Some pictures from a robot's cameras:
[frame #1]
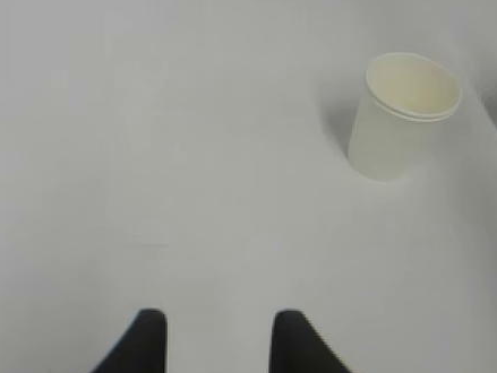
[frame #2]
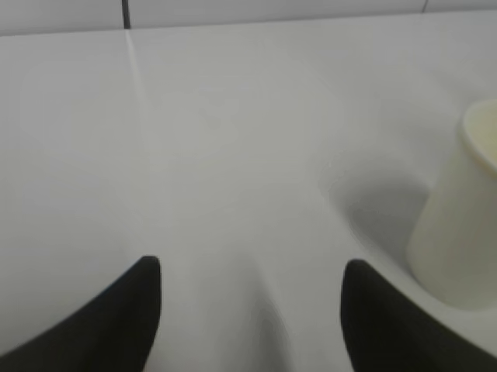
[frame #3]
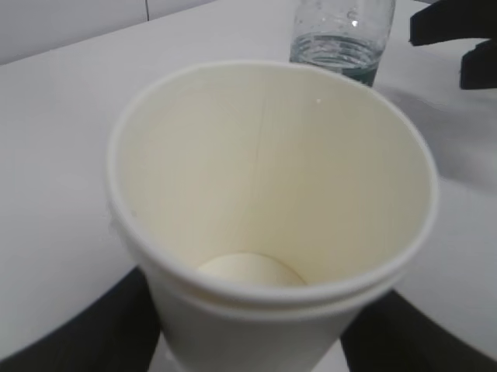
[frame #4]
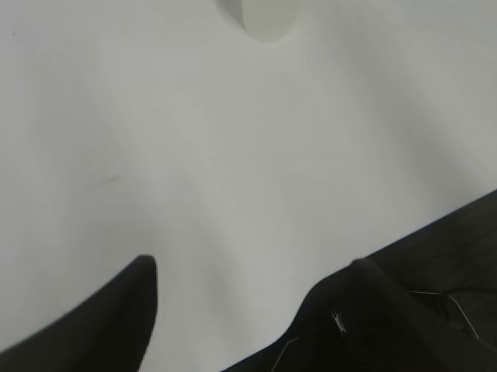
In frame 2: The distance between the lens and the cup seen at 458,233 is 7.0 inches.
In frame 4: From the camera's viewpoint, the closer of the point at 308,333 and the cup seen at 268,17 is the point at 308,333.
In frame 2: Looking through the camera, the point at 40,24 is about 14.2 inches away.
